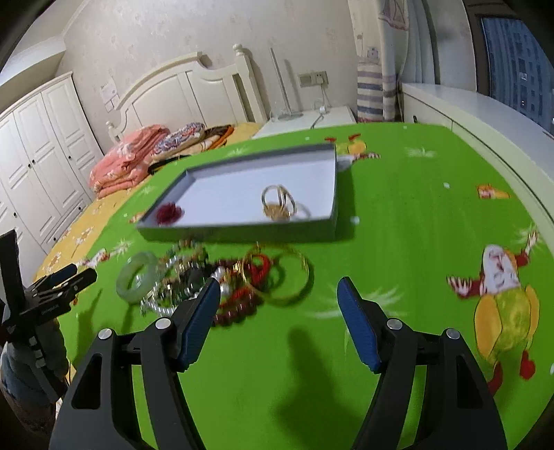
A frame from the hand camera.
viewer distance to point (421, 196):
21.2 cm.
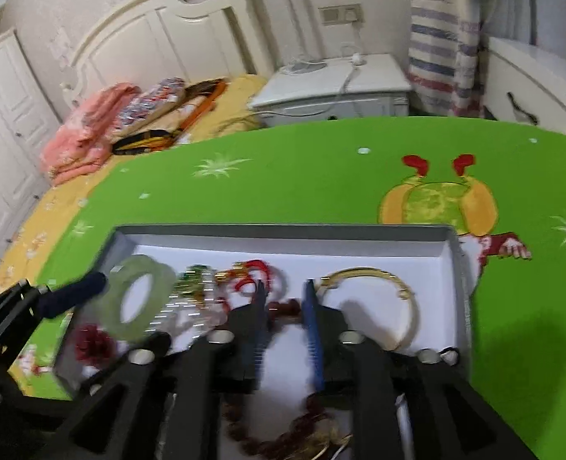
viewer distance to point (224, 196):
24.5 cm.
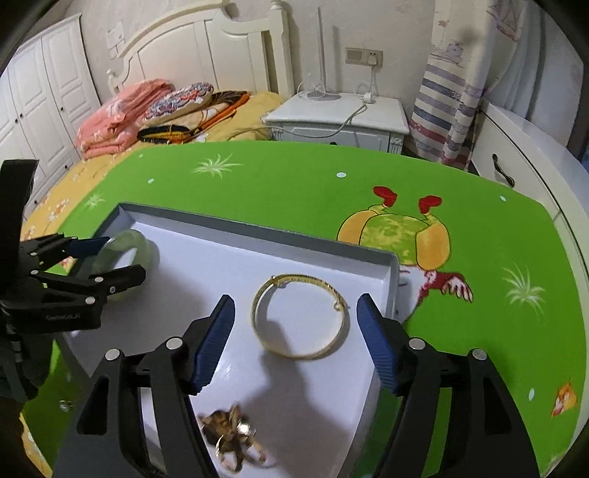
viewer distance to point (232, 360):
12.8 cm.
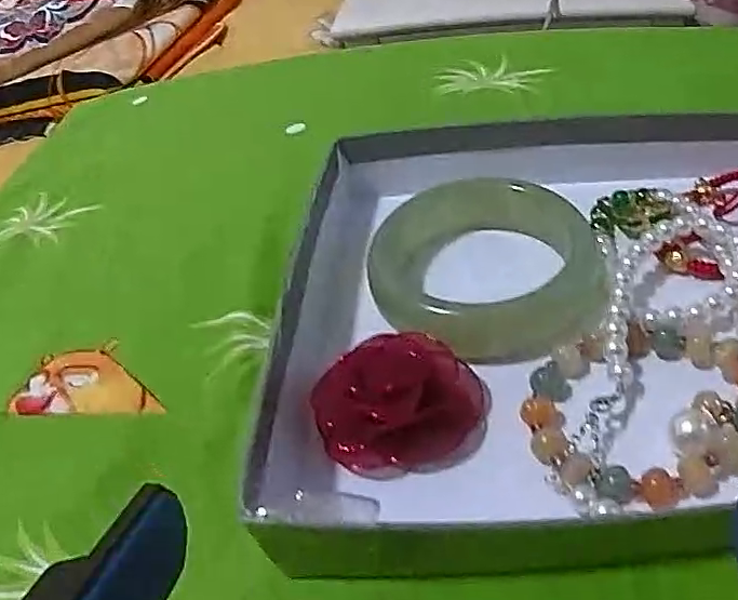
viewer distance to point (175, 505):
11.2 cm.
